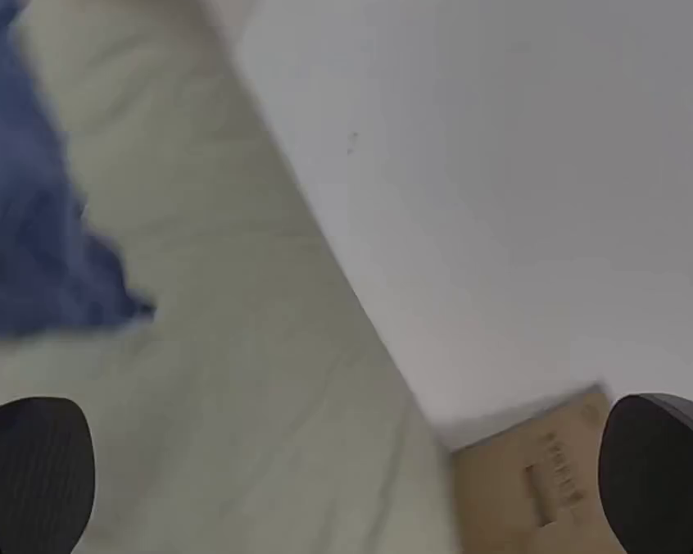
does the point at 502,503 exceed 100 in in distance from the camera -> no
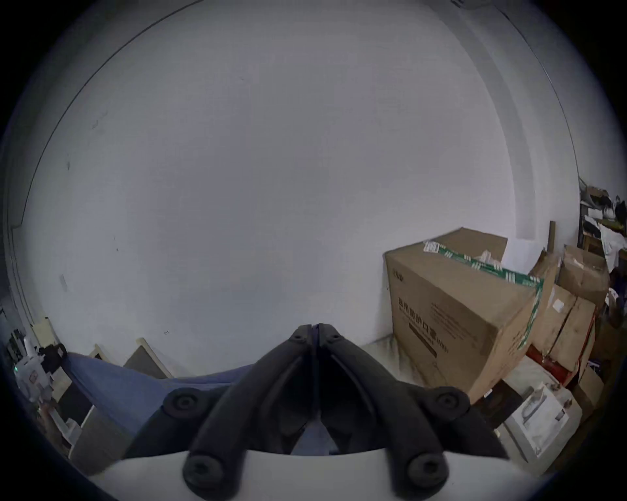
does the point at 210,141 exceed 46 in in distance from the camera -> no
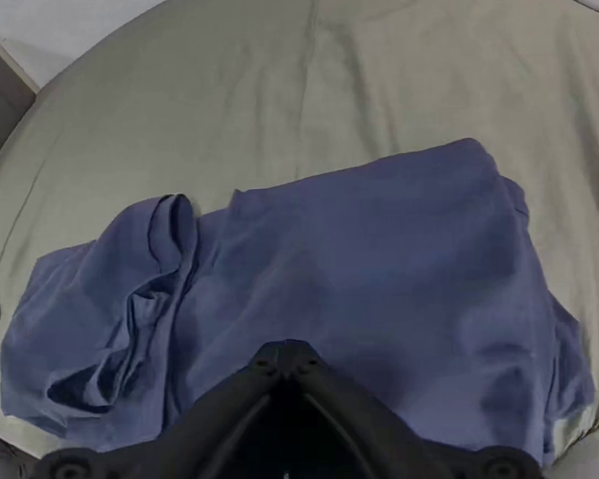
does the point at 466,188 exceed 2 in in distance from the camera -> yes
